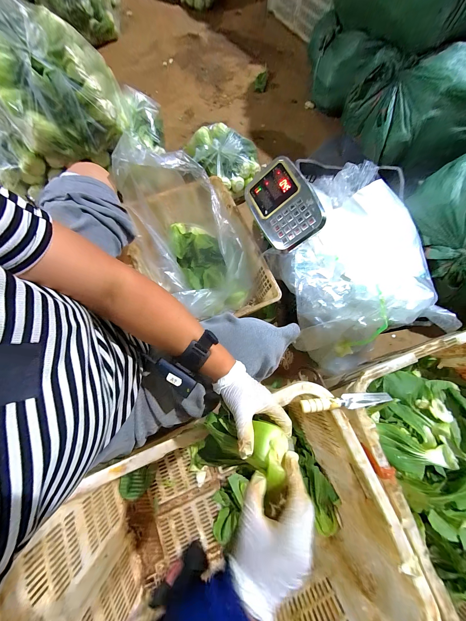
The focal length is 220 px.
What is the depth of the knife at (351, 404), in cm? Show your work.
Edge pixels: (301, 405), (392, 398)
Real span across the view ≈ 18.4 cm
Span in pixels = √((392 - 301)² + (405 - 398)²) = 91 px
Distance from the camera = focal length × real span / span in pixels = 220 × 18.4 / 91 = 44.5 cm
